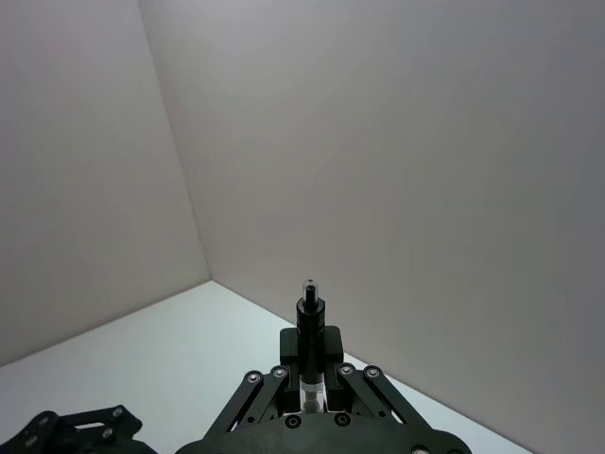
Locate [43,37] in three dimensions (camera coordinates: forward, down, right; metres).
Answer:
(0.727, -0.375, -0.506)

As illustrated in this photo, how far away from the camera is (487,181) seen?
13.74 inches

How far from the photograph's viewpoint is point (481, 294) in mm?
393

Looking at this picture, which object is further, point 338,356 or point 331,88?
point 331,88

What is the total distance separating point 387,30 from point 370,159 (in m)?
0.142

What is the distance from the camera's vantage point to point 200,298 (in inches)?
35.76

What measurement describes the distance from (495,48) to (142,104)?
770 millimetres

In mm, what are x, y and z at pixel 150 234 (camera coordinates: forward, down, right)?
(907, 16, -364)

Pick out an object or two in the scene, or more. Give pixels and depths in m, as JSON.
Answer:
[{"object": "black pen", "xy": [309, 307], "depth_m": 0.138}]

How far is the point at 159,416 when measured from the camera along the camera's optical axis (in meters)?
0.557

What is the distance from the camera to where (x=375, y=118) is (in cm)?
43.1

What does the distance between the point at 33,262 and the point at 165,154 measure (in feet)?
1.198

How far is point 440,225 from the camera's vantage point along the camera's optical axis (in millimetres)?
407

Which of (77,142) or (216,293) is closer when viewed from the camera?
(77,142)

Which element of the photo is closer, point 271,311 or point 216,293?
point 271,311

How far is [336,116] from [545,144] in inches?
9.77

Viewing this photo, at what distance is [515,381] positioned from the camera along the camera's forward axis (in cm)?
39.2

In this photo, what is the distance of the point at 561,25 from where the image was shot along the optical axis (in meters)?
0.268
